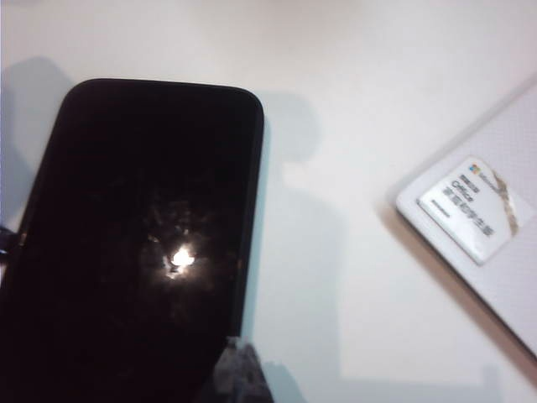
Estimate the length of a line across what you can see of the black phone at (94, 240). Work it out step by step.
True size ~ 8.4 cm
Edge pixels: (10, 240), (250, 240)
Apparent size = 250 - 10 = 240 px
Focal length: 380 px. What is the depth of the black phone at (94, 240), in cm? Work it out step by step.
Depth = focal length * true size / apparent size = 380 * 8.4 / 240 = 13.3 cm
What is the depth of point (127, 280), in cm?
12.6
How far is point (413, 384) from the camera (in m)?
0.123
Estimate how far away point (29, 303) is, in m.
0.124
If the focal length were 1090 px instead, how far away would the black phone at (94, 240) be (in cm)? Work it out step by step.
Depth = focal length * true size / apparent size = 1090 * 8.4 / 240 = 38.1 cm
